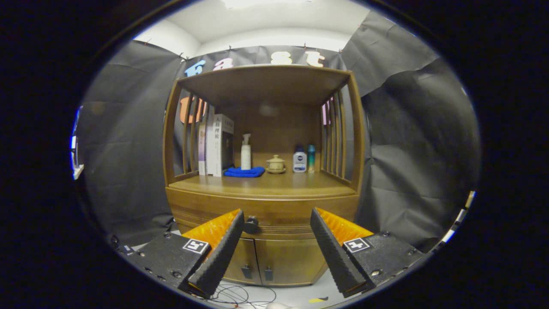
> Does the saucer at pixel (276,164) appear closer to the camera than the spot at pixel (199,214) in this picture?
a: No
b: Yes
a
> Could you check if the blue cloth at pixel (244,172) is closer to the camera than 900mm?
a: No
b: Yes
b
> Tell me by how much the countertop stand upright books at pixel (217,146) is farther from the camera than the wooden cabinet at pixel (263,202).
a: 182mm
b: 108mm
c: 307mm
a
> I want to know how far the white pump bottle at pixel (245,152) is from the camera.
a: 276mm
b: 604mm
b
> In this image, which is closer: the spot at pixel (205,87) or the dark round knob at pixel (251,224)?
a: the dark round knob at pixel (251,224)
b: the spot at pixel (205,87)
a
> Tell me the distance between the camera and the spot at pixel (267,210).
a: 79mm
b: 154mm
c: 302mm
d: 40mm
c
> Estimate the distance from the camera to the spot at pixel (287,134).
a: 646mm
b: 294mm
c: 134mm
a
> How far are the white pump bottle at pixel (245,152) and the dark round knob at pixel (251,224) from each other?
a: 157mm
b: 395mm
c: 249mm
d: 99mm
b
